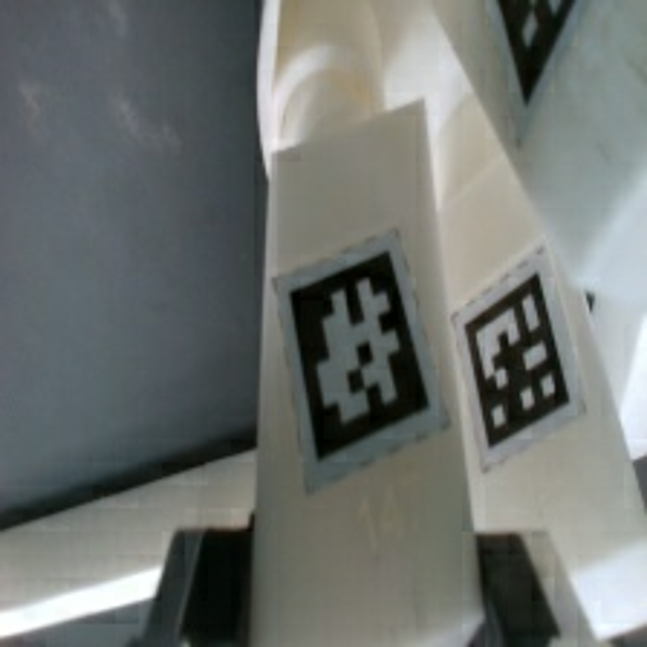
Point (111, 246) further away than point (480, 142)? Answer yes or no. yes
Which of the two, point (556, 339) or point (10, 394), is further from the camera? point (10, 394)
From the camera's point of view, which is nearer: point (431, 47) or point (12, 327)? point (431, 47)
I want to know how far point (426, 449) is from the camera. 7.5 cm
